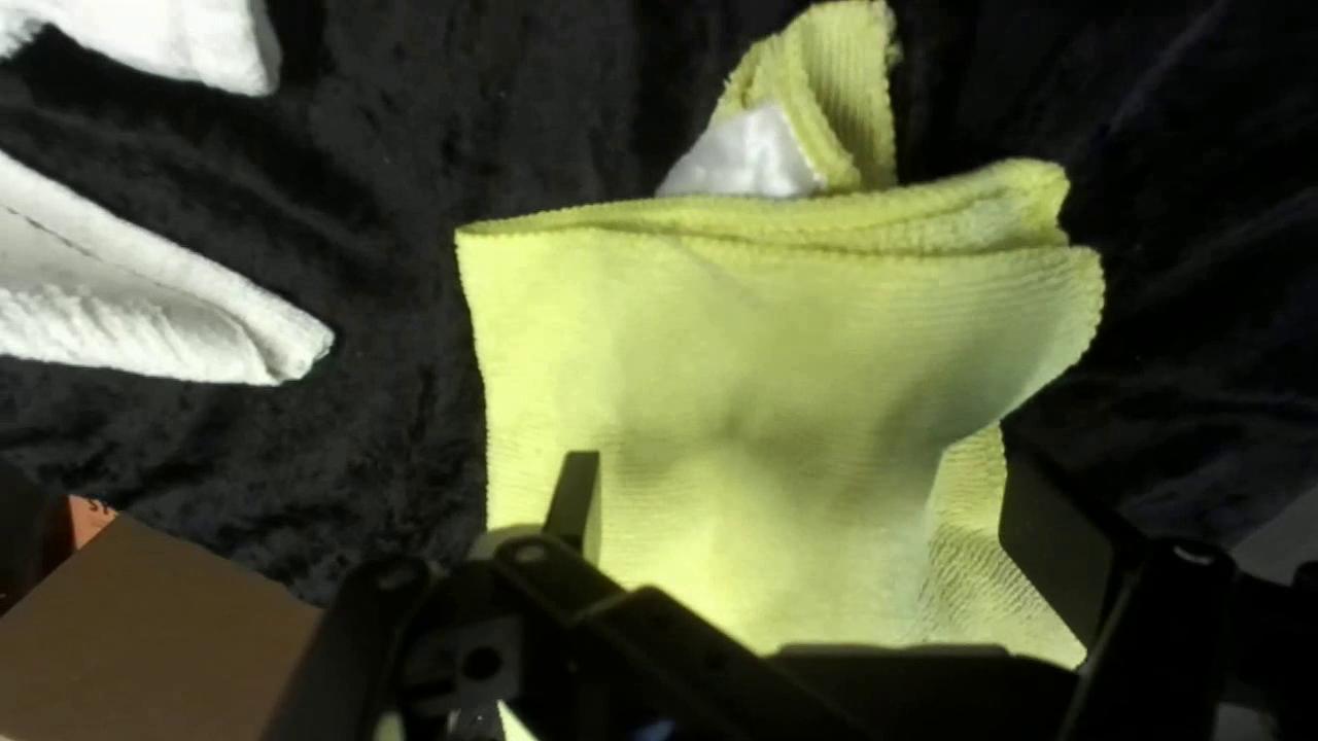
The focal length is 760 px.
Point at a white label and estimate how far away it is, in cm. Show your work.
Position in the image: (746, 153)
Edge pixels: (739, 195), (740, 114)
Size in the image = √((740 − 739)² + (195 − 114)²) = 81 px
Real size ≈ 1.5 cm
Depth = focal length × real size ÷ size in the image = 760 × 1.5 ÷ 81 = 14.1 cm
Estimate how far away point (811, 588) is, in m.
0.170
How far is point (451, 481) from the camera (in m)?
0.230
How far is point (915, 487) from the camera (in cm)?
15.8
